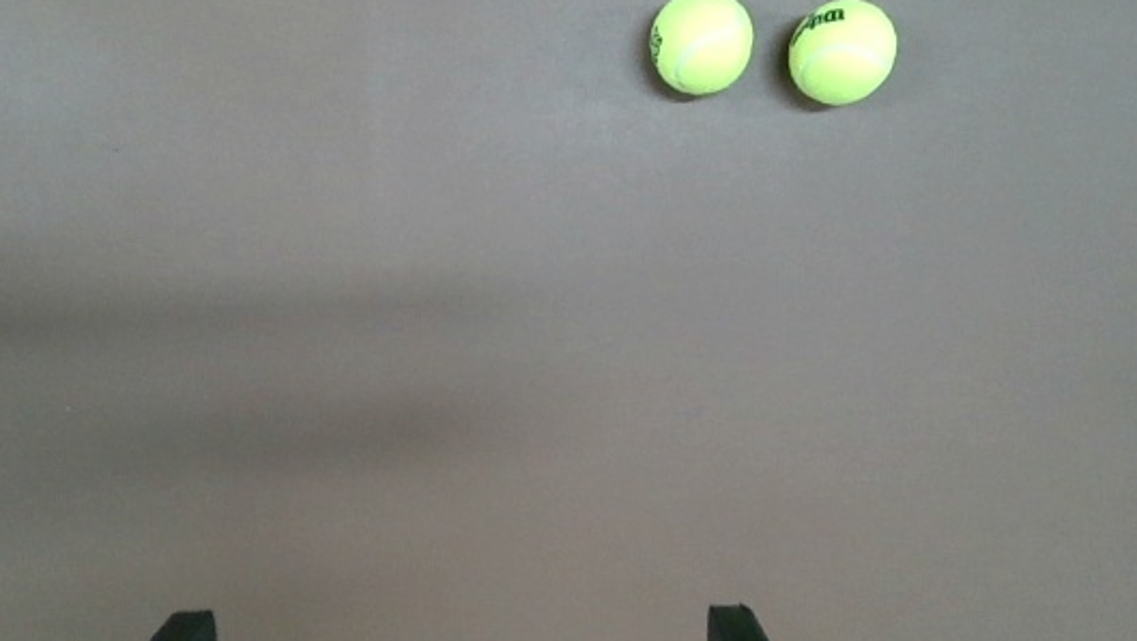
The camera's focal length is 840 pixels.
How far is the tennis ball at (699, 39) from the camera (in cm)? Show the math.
Real size: about 6.7 cm
Edges: (665, 5), (736, 76)
Size in the image = sqrt((736 - 665)^2 + (76 - 5)^2) = 100 px
Depth = focal length * real size / size in the image = 840 * 6.7 / 100 = 56.3 cm
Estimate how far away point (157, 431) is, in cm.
64.8
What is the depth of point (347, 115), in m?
0.602
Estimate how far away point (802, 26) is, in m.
0.555
